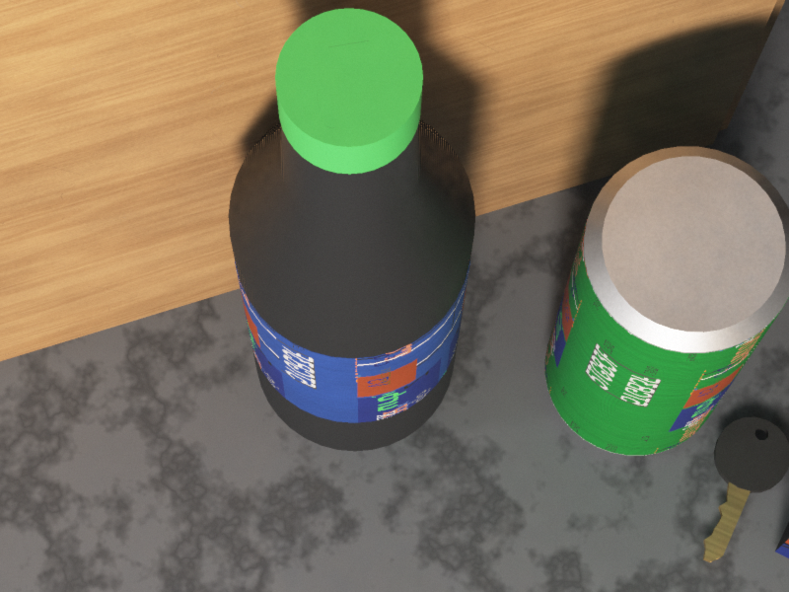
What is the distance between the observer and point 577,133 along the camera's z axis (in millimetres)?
644

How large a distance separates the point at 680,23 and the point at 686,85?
53 millimetres

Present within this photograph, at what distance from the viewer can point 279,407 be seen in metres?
0.658

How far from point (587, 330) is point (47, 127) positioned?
152 millimetres

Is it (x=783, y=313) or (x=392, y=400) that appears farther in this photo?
(x=783, y=313)

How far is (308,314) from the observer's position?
534mm

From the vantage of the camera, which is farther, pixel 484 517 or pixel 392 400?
pixel 484 517

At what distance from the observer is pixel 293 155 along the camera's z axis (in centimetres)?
47.8

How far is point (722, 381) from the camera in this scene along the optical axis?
592 mm

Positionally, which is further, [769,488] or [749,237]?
[769,488]

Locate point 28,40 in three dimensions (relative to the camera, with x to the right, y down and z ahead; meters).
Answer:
(-0.076, -0.053, 0.465)

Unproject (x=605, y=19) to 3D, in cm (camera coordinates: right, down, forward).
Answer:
(5.3, -6.9, 56.2)

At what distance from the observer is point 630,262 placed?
1.797ft

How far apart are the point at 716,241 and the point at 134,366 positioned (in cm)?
20.5

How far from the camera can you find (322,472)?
669mm

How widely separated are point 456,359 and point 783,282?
153 millimetres

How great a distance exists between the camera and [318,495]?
66.7 centimetres
